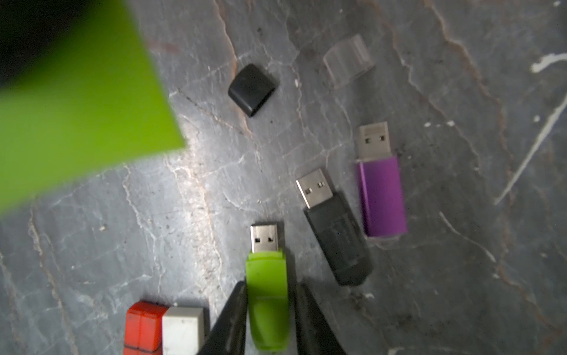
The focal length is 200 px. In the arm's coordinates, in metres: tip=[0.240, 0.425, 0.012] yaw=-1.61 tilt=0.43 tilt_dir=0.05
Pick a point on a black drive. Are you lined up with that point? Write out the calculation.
Black drive: pixel (334, 234)
Where the gripper would land: (274, 291)
Gap right in the image ≈ 0.026 m
Gap up in the image ≈ 0.028 m
Image right, in the arm's axes = (cos(yaw), sin(yaw)) = (cos(-1.61), sin(-1.61)) = (-0.039, -0.999)
Image up, in the arm's axes = (-sin(yaw), cos(yaw)) = (0.999, -0.039)
Move = gap right × image right + gap up × image up = 0.026 × (-0.039, -0.999) + 0.028 × (0.999, -0.039) = (0.027, -0.027) m
New position = tip + move = (0.240, 0.425) + (0.027, -0.027) = (0.267, 0.398) m
Length of the move = √(0.027² + (-0.027)²) = 0.038 m
Lined up (within 0.02 m)? 0.038 ≥ 0.02, so no
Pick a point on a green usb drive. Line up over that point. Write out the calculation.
Green usb drive: pixel (267, 292)
Where the gripper would land: (274, 291)
Gap right in the image ≈ -0.003 m
Gap up in the image ≈ 0.003 m
Image right, in the arm's axes = (cos(yaw), sin(yaw)) = (cos(-1.61), sin(-1.61)) = (-0.039, -0.999)
Image up, in the arm's axes = (-sin(yaw), cos(yaw)) = (0.999, -0.039)
Move = gap right × image right + gap up × image up = -0.003 × (-0.039, -0.999) + 0.003 × (0.999, -0.039) = (0.003, 0.003) m
New position = tip + move = (0.240, 0.425) + (0.003, 0.003) = (0.243, 0.428) m
Length of the move = √(0.003² + 0.003²) = 0.004 m
Lined up already (within 0.02 m)? 0.004 < 0.02, so yes
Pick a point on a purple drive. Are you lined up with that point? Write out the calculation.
Purple drive: pixel (381, 193)
Where the gripper would land: (274, 291)
Gap right in the image ≈ 0.045 m
Gap up in the image ≈ 0.045 m
Image right, in the arm's axes = (cos(yaw), sin(yaw)) = (cos(-1.61), sin(-1.61)) = (-0.039, -0.999)
Image up, in the arm's axes = (-sin(yaw), cos(yaw)) = (0.999, -0.039)
Move = gap right × image right + gap up × image up = 0.045 × (-0.039, -0.999) + 0.045 × (0.999, -0.039) = (0.043, -0.047) m
New position = tip + move = (0.240, 0.425) + (0.043, -0.047) = (0.283, 0.378) m
Length of the move = √(0.043² + (-0.047)²) = 0.064 m
Lined up (within 0.02 m)? 0.064 ≥ 0.02, so no
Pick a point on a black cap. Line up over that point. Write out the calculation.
Black cap: pixel (252, 88)
Where the gripper would land: (274, 291)
Gap right in the image ≈ -0.010 m
Gap up in the image ≈ 0.086 m
Image right, in the arm's axes = (cos(yaw), sin(yaw)) = (cos(-1.61), sin(-1.61)) = (-0.039, -0.999)
Image up, in the arm's axes = (-sin(yaw), cos(yaw)) = (0.999, -0.039)
Move = gap right × image right + gap up × image up = -0.010 × (-0.039, -0.999) + 0.086 × (0.999, -0.039) = (0.086, 0.007) m
New position = tip + move = (0.240, 0.425) + (0.086, 0.007) = (0.326, 0.432) m
Length of the move = √(0.086² + 0.007²) = 0.086 m
Lined up already (within 0.02 m)? 0.086 ≥ 0.02, so no
